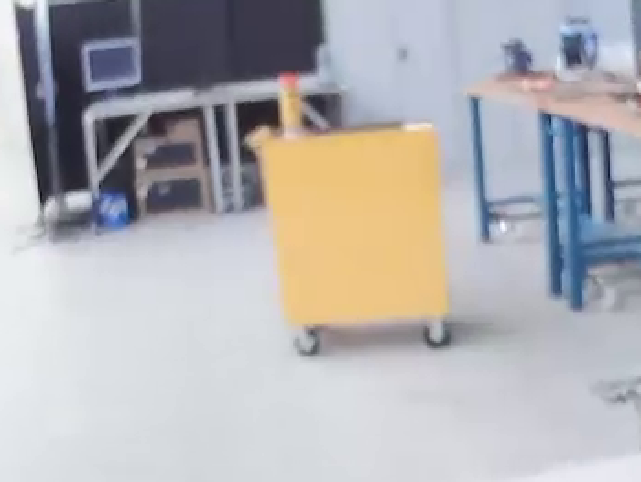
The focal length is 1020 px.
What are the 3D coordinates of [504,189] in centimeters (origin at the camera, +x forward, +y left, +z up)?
(669.3, -123.1, 34.1)

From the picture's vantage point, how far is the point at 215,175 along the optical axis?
712.3 cm

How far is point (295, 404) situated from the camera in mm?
3667

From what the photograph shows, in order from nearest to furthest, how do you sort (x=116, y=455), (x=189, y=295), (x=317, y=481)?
(x=317, y=481) < (x=116, y=455) < (x=189, y=295)

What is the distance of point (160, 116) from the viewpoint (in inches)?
284.03

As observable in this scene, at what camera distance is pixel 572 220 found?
4600 mm

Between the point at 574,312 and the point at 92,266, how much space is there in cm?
289.5

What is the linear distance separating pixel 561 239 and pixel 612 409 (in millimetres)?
1865

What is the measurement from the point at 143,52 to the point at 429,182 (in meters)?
3.768

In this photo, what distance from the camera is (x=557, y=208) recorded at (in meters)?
4.981

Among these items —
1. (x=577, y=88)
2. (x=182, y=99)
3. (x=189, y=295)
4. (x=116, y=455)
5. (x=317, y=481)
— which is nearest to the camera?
(x=317, y=481)

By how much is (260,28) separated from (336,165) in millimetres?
3431

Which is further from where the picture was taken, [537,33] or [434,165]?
[537,33]

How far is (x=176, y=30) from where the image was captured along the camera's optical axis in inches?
280.92

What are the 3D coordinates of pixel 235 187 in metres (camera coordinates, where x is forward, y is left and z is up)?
(7.168, 0.603, 0.375)

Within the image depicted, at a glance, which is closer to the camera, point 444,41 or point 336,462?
point 336,462

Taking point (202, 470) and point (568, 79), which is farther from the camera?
point (568, 79)

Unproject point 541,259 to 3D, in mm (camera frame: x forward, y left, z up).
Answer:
(5394, -1196, -102)

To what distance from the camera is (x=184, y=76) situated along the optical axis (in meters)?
7.199

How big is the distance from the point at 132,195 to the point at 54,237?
2.243 feet

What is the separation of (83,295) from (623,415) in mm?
3073

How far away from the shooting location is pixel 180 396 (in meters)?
3.805

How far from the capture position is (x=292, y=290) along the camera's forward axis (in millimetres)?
4138
